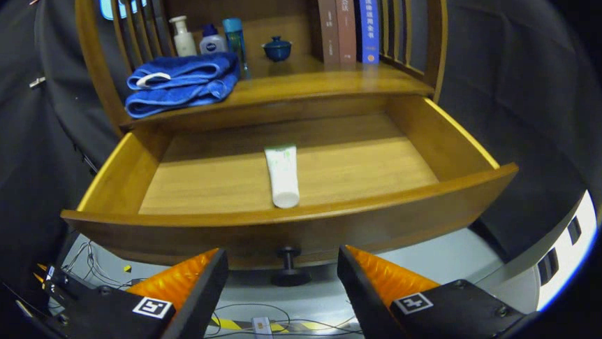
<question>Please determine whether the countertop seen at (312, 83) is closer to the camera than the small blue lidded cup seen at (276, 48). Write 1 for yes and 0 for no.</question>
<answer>1</answer>
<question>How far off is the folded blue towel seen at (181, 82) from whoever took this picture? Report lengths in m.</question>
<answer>~0.28 meters</answer>
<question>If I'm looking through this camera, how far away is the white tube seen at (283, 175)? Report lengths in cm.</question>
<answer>~34 centimeters</answer>
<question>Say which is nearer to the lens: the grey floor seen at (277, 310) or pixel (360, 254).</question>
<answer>pixel (360, 254)</answer>
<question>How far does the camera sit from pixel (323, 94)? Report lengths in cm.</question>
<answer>~31 centimeters</answer>
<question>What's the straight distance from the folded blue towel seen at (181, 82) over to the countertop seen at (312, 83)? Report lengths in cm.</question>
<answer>~21 centimeters</answer>
